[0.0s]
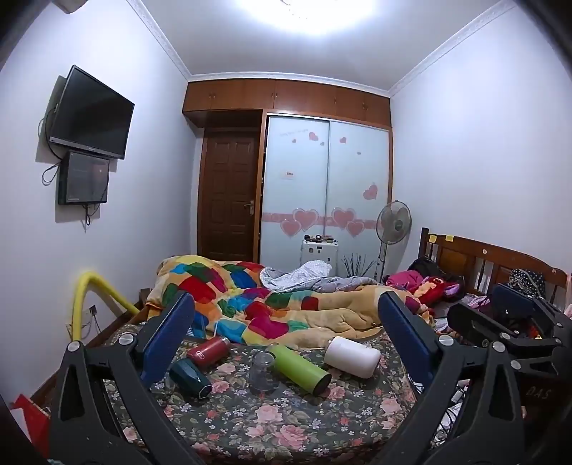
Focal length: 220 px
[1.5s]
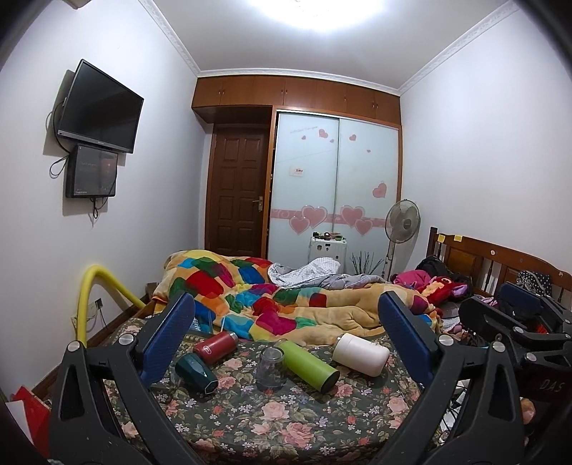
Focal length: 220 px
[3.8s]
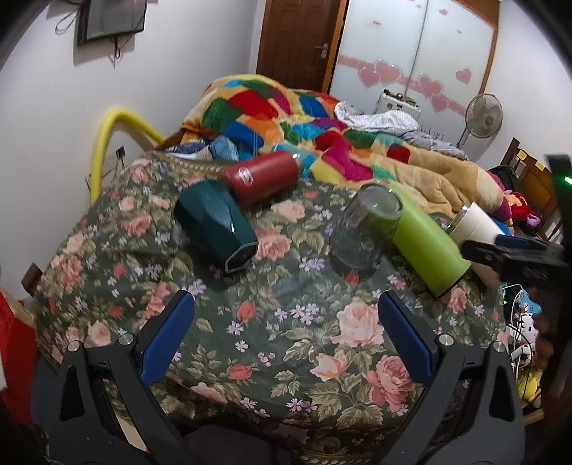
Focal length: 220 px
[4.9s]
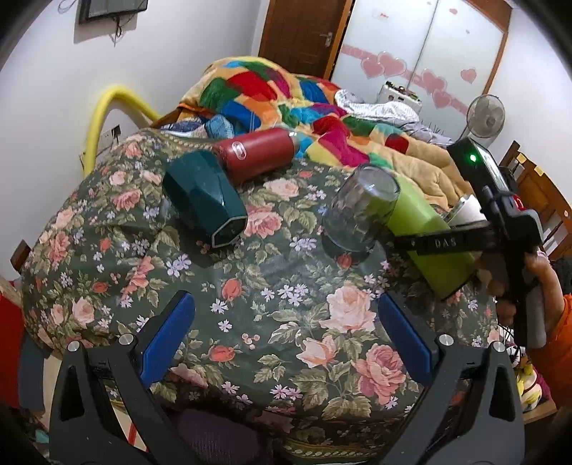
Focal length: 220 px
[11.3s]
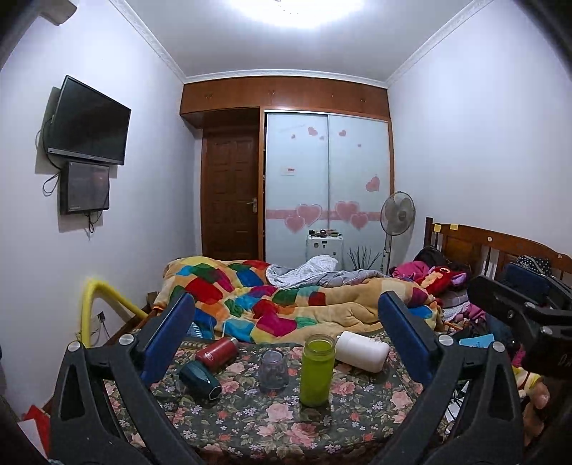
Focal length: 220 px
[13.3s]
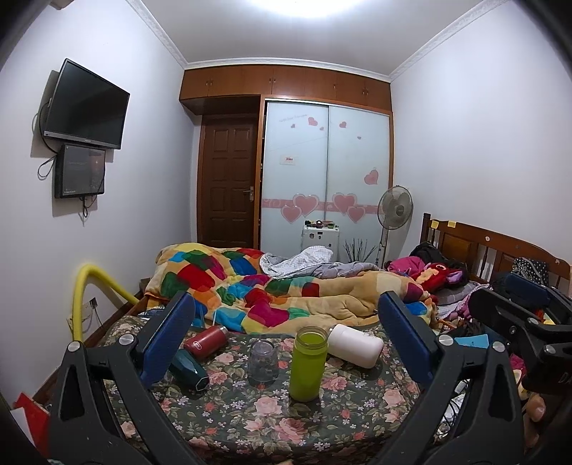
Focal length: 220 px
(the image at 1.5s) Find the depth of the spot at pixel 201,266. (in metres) 1.04
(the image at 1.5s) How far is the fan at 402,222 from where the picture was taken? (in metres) 1.86
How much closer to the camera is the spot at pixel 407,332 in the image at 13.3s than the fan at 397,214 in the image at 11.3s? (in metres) 1.80
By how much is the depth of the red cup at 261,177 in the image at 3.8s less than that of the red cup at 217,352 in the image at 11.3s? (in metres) 0.20
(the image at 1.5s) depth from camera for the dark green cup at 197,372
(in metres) 0.37
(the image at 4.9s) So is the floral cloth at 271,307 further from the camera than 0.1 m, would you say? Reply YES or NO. YES
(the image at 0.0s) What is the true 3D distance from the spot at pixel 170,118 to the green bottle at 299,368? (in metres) 2.52
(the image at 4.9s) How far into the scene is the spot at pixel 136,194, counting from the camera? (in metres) 0.29
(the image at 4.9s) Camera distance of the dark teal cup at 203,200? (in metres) 0.19
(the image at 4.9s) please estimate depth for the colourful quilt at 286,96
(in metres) 0.70
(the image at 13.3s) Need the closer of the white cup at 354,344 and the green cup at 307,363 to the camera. green cup
